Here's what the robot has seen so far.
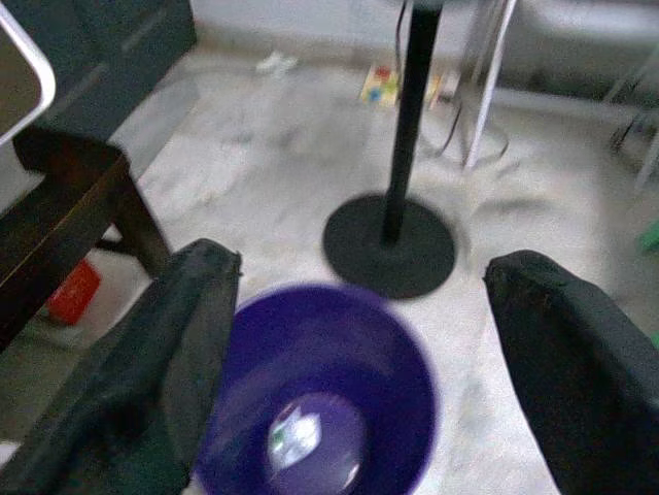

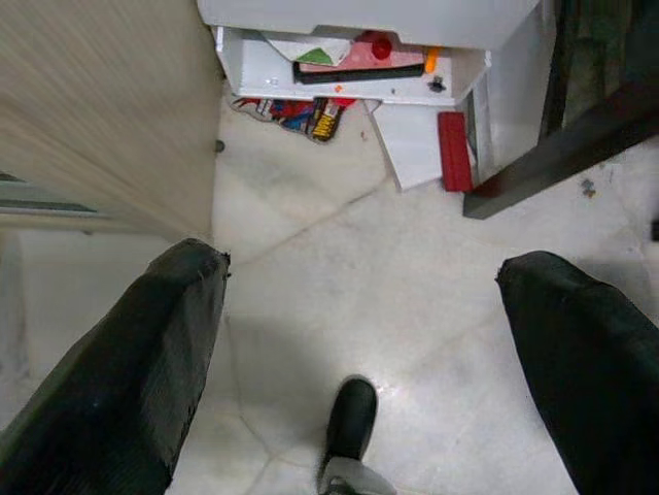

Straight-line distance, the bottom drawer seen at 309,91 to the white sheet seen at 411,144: 0.188 meters.
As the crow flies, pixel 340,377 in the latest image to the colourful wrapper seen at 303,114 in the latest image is 0.436 meters.
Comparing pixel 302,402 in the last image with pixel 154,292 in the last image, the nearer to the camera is pixel 154,292 in the last image.
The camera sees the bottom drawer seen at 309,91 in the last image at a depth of 0.659 meters.
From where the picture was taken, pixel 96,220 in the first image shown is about 0.466 meters away.
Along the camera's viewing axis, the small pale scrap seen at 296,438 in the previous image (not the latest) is 0.676 meters out.
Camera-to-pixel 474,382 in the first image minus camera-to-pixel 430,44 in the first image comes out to 0.178 meters.
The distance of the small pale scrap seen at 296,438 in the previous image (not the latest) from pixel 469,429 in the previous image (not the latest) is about 0.292 meters.
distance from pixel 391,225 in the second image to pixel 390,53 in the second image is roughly 0.277 meters
